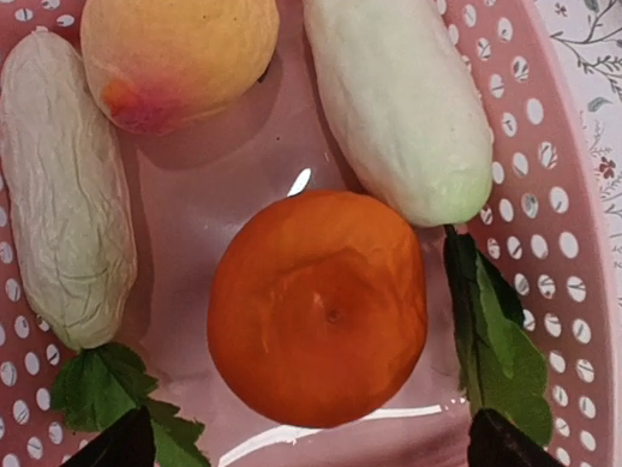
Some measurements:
Has pixel (153, 99) got more than 3.2 in of space between it and the camera?
=> Yes
Estimate the camera's range to pixel (58, 382).
=> 4.9 in
Depth order question: does pixel (171, 367) come after pixel (205, 96) going away from the camera?
=> Yes
